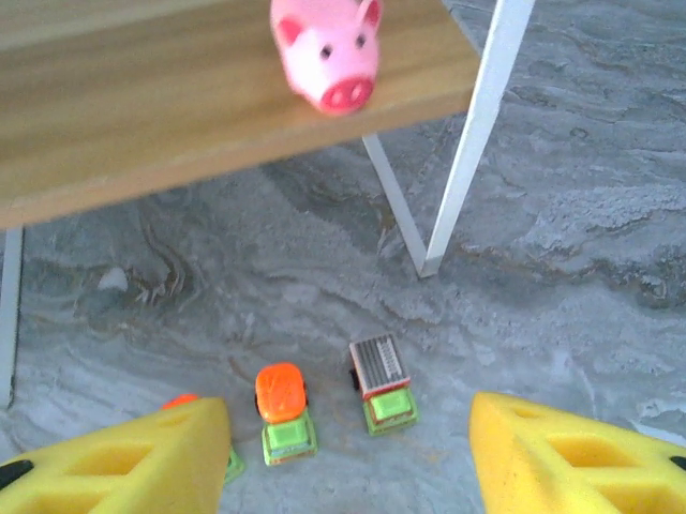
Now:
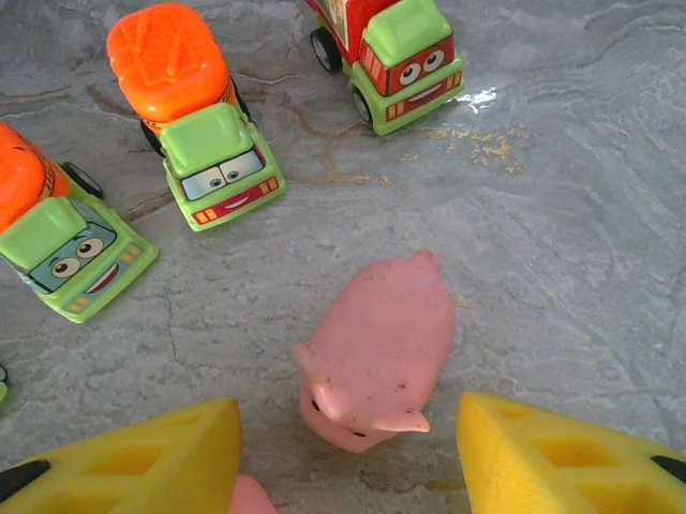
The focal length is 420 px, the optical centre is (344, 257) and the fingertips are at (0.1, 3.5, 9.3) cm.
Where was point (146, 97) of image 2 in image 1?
[268, 412]
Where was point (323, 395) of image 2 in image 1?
out of view
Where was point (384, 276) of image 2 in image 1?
out of view
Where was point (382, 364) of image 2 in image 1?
out of view
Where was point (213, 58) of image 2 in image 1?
[300, 394]
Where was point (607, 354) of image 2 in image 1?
out of view
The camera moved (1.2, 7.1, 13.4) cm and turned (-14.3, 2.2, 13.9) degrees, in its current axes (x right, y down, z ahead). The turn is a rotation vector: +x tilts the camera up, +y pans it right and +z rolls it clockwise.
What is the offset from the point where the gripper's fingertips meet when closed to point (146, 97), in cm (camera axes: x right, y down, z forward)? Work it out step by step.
In image 1: (268, 412)
Lens distortion: small
Corrected for the turn = (268, 412) rotated by (14.3, -2.2, -13.9) degrees = (282, 317)
Parallax in y = 317 - 97 = 220 px
Pixels from centre = 317 - 257 = 60 px
Depth = (focal length · move down - pixels from centre · move ahead) / parallax = (420 · 7.1 - 60 · 13.4) / 220 = (2982 - 804) / 220 = 2178 / 220 = 9.9 cm
Right of the camera = (x - centre x) · depth / focal length = (146 - 344) · 9.9 / 420 = -4.7 cm
Down from the camera = (y - centre y) · depth / focal length = (97 - 257) · 9.9 / 420 = -3.8 cm
From the fingertips = (right, down, depth) - fingertips = (-4.7, -3.8, 9.9) - (0.1, 3.5, 9.3) = (-4.8, -7.3, 0.6) cm
Would the fingertips close on that exact spot? no
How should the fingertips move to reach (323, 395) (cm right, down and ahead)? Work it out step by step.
In image 1: out of view, so can't triangulate
Estimated depth ≈ 8.9 cm
Right of the camera = (x - centre x) · depth / focal length = (323 - 344) · 8.9 / 420 = -0.4 cm
Down from the camera = (y - centre y) · depth / focal length = (395 - 257) · 8.9 / 420 = 2.9 cm
From the fingertips = (right, down, depth) - fingertips = (-0.4, 2.9, 8.9) - (0.1, 3.5, 9.3) = (-0.5, -0.6, -0.4) cm
Would the fingertips close on that exact spot? yes
